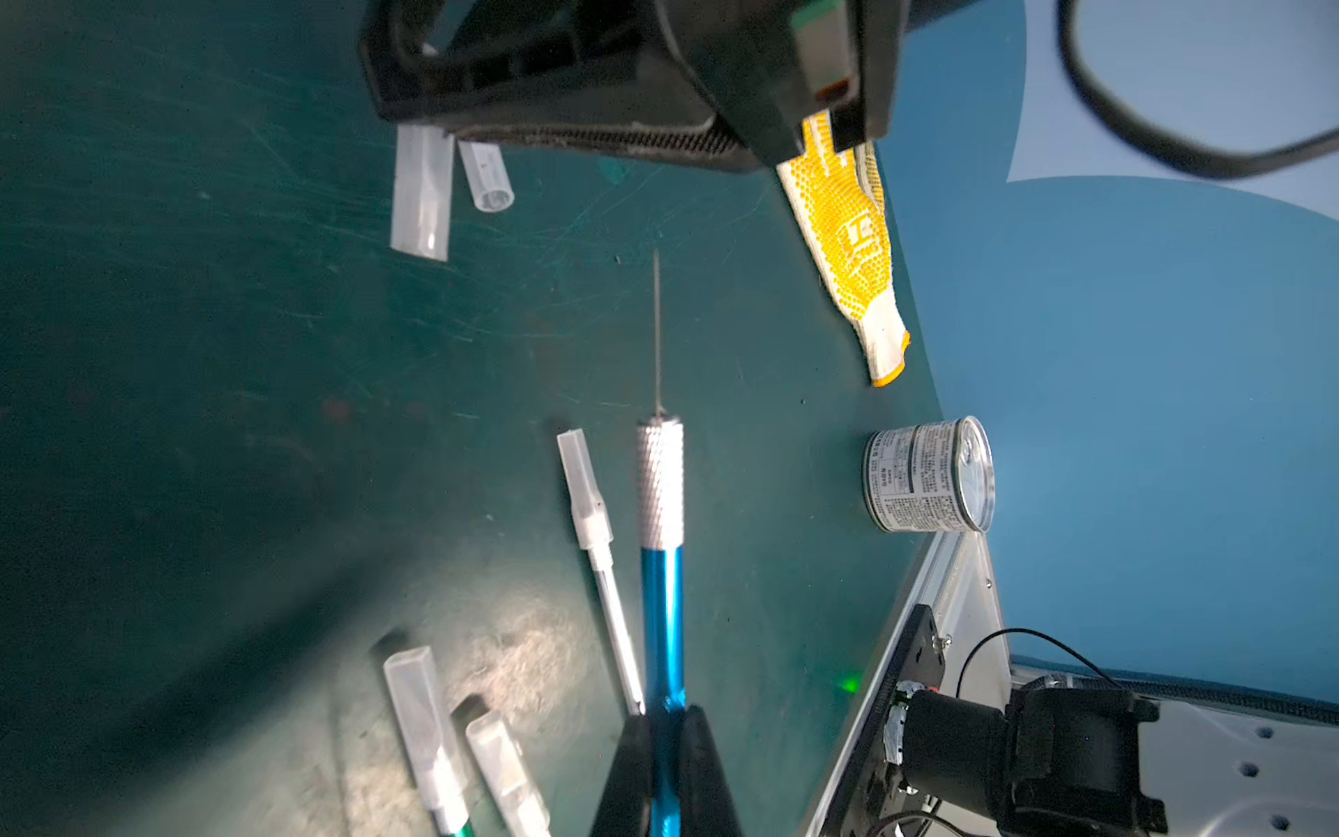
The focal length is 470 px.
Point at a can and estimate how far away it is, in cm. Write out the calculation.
Position in the image: (927, 463)
Endpoints: (864, 477), (993, 473)
Span in pixels = √((993 − 864)² + (477 − 473)²) = 129 px
True span ≈ 8.7 cm
Depth = focal length × true span / span in pixels = 470 × 8.7 / 129 = 31.7 cm
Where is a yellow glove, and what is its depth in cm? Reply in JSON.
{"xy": [834, 187], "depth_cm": 30.5}
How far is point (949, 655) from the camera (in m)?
0.43
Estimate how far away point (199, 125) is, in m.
0.11
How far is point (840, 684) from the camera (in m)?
0.29
